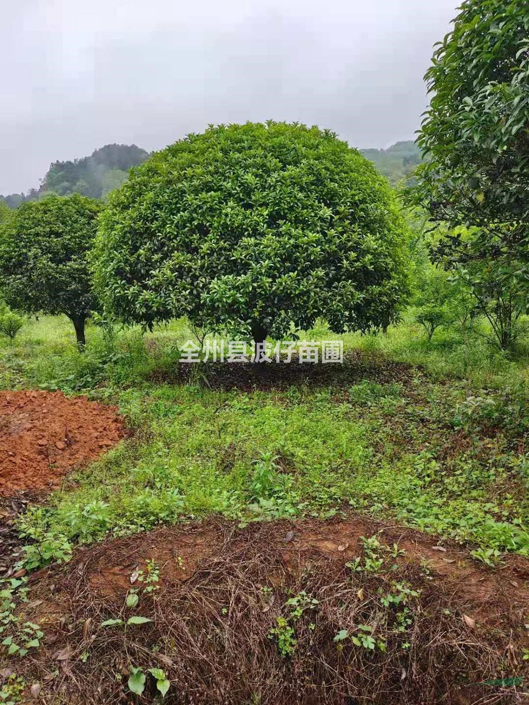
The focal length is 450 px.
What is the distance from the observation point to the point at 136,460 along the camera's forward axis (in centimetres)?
407

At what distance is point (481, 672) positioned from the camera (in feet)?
7.32

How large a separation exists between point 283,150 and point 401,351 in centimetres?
408

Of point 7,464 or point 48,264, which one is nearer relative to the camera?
point 7,464

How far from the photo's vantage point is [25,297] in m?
8.71

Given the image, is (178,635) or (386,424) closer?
(178,635)

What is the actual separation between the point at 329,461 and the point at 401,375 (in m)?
3.22

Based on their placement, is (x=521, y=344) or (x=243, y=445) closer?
(x=243, y=445)

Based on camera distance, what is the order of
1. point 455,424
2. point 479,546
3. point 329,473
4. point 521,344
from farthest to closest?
point 521,344 → point 455,424 → point 329,473 → point 479,546

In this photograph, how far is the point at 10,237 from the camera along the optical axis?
349 inches

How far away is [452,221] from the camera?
13.8 feet

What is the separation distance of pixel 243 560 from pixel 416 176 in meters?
3.66

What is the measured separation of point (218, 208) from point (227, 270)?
849 mm

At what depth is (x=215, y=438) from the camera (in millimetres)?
4457

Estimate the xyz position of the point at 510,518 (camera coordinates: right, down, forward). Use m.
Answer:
(1.70, 1.15, 3.12)

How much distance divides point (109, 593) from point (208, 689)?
73cm

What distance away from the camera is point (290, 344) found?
844 centimetres

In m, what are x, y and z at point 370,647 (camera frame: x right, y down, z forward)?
(0.54, 1.51, 2.31)

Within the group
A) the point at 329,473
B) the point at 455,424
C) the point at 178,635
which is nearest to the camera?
the point at 178,635

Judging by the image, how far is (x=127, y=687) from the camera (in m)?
2.19

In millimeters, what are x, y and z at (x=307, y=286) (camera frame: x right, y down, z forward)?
(547, -839, 5707)

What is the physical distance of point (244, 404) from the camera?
18.1 ft

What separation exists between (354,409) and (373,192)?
3.26m
